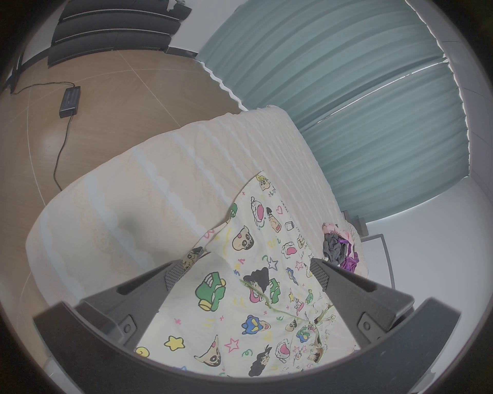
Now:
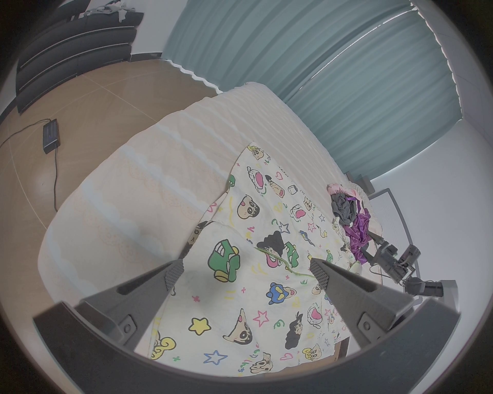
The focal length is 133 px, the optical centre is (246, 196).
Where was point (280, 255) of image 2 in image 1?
[263, 290]
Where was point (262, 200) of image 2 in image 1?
[258, 234]
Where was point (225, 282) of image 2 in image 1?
[207, 311]
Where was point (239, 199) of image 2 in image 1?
[237, 230]
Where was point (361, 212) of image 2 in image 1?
[350, 256]
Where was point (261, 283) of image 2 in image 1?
[239, 314]
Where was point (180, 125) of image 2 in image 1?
[197, 140]
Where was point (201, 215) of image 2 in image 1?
[197, 240]
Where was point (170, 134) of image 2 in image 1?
[185, 148]
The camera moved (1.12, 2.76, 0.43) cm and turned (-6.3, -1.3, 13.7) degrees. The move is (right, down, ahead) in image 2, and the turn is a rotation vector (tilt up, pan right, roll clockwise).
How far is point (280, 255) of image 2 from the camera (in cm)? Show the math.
Same point in image 1: (263, 290)
Lens distortion: too large to triangulate
Depth by eye ≈ 20.1 cm
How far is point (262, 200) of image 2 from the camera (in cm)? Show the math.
Same point in image 1: (258, 234)
Lens distortion: small
Corrected for the turn = (258, 234) rotated by (6.3, 1.3, -13.7) degrees = (267, 215)
Shift in y = 215 − 200 = 15 px
Pixels from centre = 215 − 196 = 19 px
Depth = (focal length × move down − pixels from centre × move ahead) ÷ shift = (133 × 2.76 − 19 × 0.43) ÷ 15 = (367.08 − 8.17) ÷ 15 = 358.91 ÷ 15 = 23.9 cm
